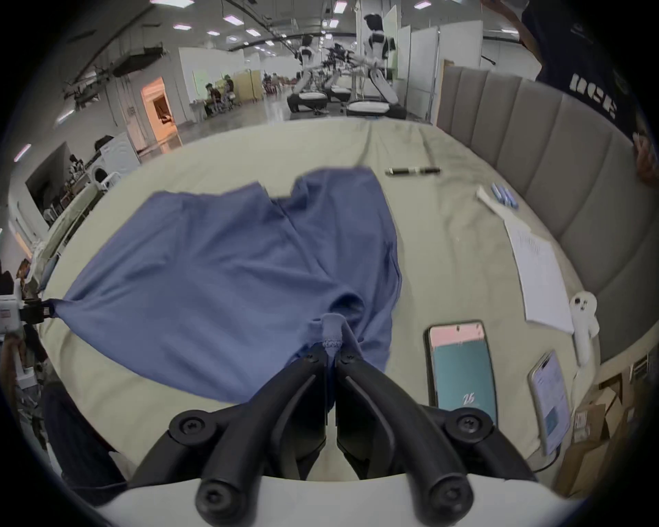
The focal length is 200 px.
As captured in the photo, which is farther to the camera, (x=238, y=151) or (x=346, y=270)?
(x=238, y=151)

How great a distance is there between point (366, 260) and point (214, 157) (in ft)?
2.020

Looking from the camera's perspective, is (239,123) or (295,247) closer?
(295,247)

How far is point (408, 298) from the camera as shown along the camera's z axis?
19.8 centimetres

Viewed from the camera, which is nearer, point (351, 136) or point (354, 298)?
point (354, 298)

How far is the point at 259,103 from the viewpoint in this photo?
15.487 ft

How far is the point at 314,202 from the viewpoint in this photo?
288mm

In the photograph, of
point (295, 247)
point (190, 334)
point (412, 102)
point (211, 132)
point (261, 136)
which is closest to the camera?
point (190, 334)

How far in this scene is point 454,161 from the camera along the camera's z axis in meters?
0.426

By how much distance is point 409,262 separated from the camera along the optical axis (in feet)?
0.743

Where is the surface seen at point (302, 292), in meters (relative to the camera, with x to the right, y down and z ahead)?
(-0.026, 0.028, 0.190)

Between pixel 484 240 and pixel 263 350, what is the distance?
33.6cm

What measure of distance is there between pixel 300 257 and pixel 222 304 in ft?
0.335

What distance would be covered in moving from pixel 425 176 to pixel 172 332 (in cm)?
50.5

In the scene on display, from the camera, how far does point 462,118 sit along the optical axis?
1.639ft

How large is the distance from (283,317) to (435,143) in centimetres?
69.4

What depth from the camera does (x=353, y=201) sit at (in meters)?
0.281

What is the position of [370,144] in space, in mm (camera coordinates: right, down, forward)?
(116, -339, 481)

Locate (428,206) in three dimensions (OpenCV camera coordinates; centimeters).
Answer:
(16.6, -9.7, 29.4)

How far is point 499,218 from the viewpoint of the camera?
27.5 centimetres

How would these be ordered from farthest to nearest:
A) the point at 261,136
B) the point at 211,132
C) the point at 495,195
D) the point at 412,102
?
the point at 211,132
the point at 412,102
the point at 261,136
the point at 495,195

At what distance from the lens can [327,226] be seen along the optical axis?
0.847 feet

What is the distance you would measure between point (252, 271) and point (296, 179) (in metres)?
0.223
